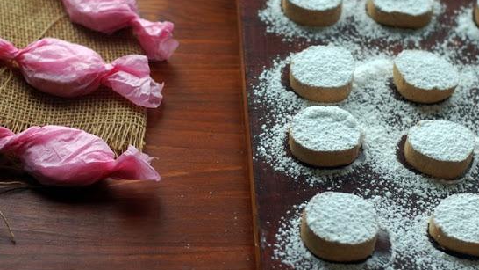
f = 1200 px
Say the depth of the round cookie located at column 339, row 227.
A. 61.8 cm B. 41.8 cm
A
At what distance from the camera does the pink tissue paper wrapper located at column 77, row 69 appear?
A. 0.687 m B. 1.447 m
A
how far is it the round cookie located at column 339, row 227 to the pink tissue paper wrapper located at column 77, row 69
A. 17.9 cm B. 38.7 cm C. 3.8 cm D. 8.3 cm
A
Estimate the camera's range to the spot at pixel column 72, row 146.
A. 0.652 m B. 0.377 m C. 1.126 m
A
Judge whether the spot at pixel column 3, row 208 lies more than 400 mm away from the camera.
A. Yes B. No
A
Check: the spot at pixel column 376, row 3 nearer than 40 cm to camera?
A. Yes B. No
B
